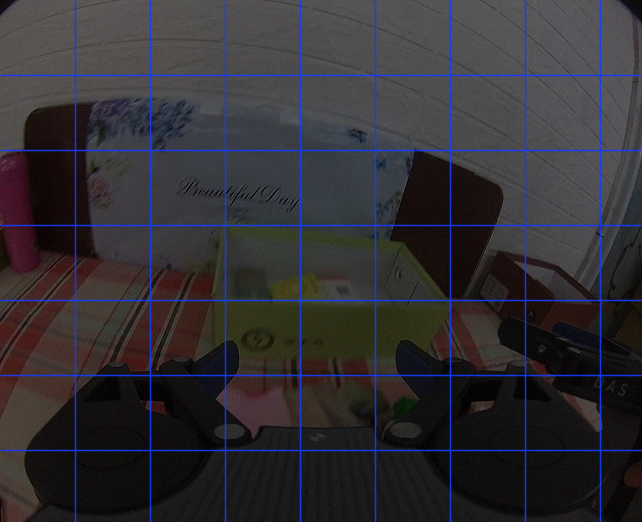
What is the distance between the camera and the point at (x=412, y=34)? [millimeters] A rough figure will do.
The camera is 319 mm from the point at (x=412, y=34).
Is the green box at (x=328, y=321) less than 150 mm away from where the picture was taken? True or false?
false
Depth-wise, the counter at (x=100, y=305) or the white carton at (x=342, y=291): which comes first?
It's the counter.
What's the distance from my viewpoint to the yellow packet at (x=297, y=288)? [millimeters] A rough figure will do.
It's about 405 mm away.
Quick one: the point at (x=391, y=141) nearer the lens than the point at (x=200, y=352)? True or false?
false
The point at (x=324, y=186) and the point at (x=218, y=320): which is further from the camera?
I think the point at (x=324, y=186).
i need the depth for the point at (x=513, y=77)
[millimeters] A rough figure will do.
It's 358 mm away.
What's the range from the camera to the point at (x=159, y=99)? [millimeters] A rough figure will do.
Approximately 313 mm.
